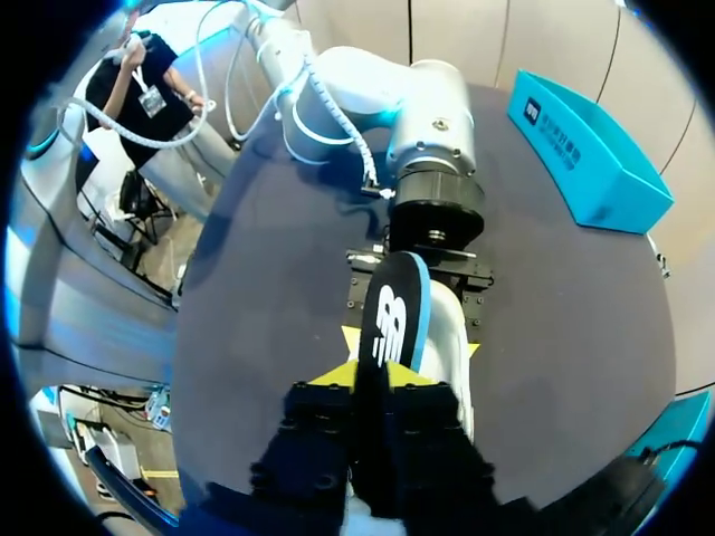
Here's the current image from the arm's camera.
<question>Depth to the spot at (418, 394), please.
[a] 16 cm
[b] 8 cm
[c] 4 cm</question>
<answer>b</answer>
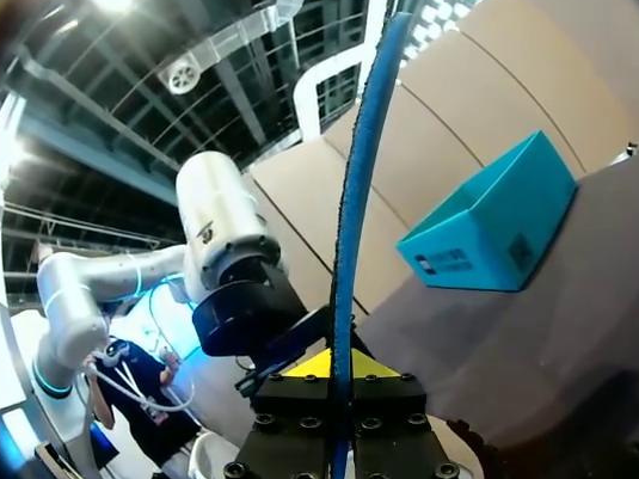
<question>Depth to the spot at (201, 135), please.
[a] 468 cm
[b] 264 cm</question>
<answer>a</answer>
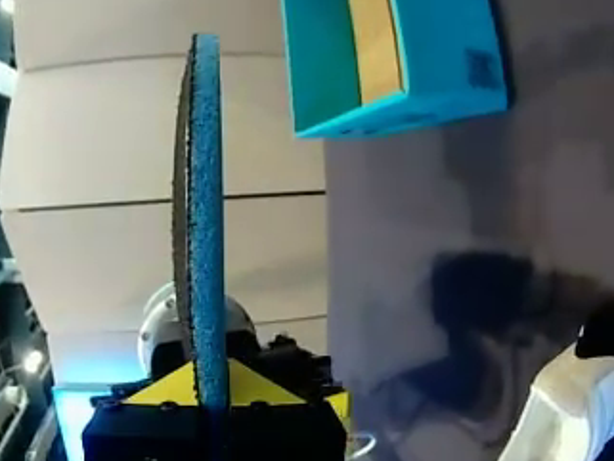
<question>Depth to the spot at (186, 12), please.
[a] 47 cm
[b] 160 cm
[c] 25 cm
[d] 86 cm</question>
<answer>b</answer>
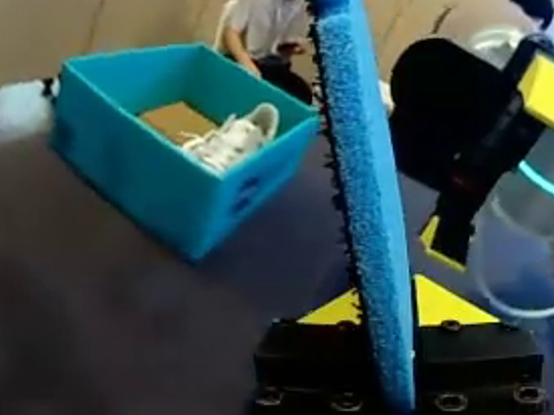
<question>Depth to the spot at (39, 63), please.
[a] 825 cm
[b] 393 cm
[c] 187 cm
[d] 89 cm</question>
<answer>c</answer>
